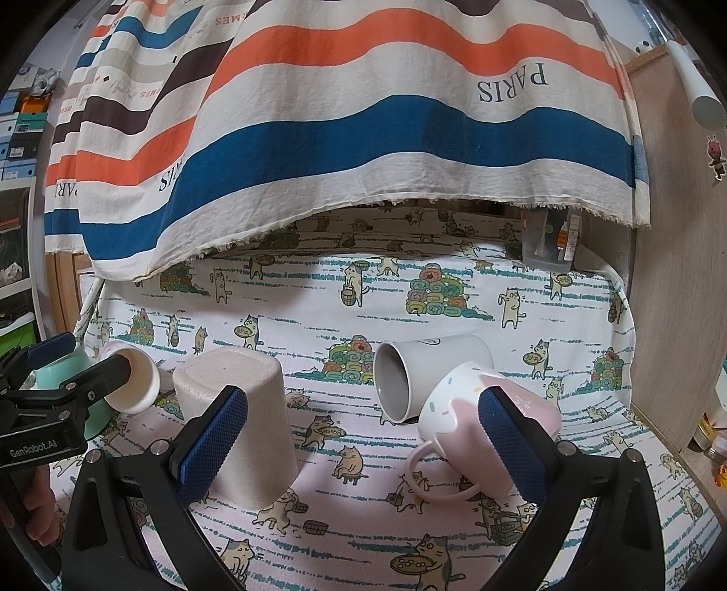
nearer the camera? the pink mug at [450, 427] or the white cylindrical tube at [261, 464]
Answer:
white cylindrical tube
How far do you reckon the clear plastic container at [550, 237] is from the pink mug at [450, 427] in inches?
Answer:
10.2
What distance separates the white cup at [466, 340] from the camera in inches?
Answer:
11.0
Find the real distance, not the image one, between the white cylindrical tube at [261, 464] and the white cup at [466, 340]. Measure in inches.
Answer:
8.9
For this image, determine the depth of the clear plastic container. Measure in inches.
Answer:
11.0
